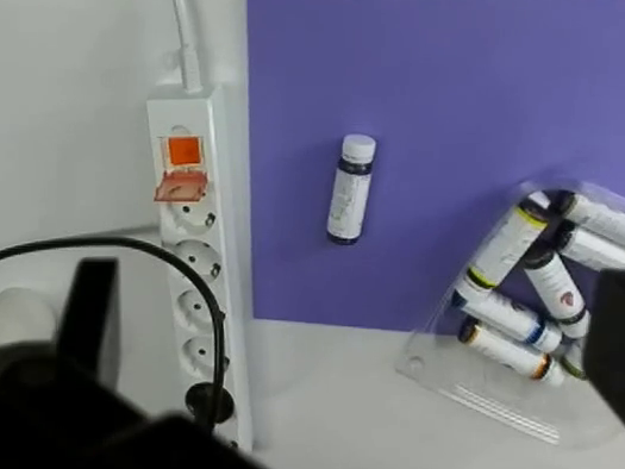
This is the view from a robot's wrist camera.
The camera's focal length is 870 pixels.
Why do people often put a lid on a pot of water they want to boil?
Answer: The lid keeps heat in, so the water boils sooner.
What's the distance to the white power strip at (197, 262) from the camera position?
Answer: 25.7 inches.
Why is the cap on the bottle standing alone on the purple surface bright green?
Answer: The cap on that bottle is actually white, not green.
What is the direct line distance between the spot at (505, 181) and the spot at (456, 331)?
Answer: 4.8 inches.
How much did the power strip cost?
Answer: Can't tell from the photo.
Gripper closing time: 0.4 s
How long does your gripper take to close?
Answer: 0.4 seconds
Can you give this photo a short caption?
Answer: Small bottles beside a power strip
